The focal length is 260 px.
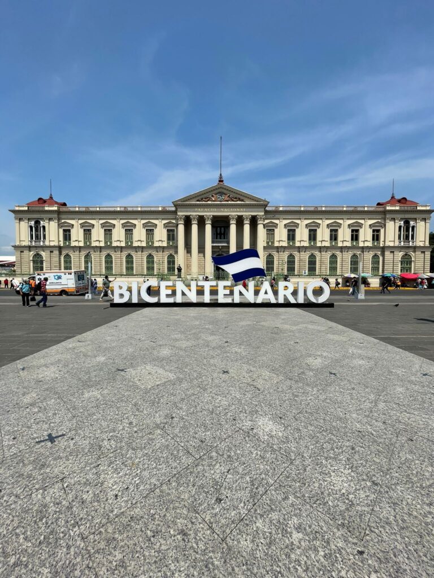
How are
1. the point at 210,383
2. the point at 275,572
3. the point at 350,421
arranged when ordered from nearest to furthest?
the point at 275,572, the point at 350,421, the point at 210,383

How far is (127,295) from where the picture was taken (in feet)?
53.4

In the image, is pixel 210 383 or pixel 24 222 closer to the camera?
pixel 210 383

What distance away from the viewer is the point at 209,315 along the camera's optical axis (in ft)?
43.3

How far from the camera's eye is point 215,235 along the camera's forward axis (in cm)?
4888

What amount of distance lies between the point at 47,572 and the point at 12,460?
149 cm

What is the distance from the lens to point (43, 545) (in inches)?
73.9

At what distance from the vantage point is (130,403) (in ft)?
13.1

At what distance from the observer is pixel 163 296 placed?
16547 mm

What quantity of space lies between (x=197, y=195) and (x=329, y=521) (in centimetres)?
4736

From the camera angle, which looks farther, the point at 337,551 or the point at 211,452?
the point at 211,452

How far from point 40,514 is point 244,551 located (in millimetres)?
1637

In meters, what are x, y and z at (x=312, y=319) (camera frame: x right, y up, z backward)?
(4.24, -1.37, -11.73)

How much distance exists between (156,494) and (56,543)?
0.76 m

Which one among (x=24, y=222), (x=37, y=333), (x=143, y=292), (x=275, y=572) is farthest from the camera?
(x=24, y=222)

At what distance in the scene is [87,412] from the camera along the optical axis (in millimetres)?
3725

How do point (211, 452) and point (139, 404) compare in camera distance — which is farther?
point (139, 404)

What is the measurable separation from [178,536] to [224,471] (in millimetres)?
741

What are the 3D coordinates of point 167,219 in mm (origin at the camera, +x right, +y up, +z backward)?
(-9076, 12706, -48406)

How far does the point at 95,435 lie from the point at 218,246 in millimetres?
45870

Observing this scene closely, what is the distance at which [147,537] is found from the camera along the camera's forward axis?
1940mm

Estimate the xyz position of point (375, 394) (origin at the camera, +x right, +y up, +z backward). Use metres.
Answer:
(2.57, -1.72, -4.27)

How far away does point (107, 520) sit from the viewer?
2.07 metres
